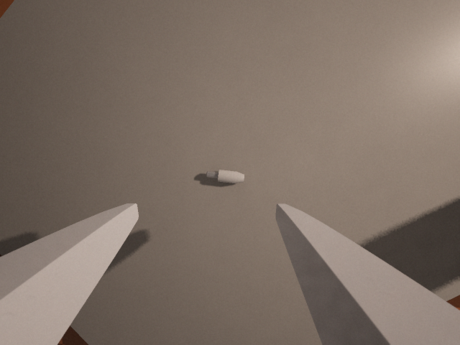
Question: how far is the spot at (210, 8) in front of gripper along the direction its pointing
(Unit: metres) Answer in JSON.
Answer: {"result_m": 0.083}

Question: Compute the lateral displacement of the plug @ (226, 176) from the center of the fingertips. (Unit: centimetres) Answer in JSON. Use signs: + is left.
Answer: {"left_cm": -1.2}

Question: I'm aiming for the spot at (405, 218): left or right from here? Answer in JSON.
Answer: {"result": "right"}

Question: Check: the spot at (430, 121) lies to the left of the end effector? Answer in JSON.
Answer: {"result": false}

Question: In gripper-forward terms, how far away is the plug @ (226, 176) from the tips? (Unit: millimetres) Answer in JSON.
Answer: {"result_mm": 55}

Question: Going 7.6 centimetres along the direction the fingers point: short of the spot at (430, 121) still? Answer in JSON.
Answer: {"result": false}

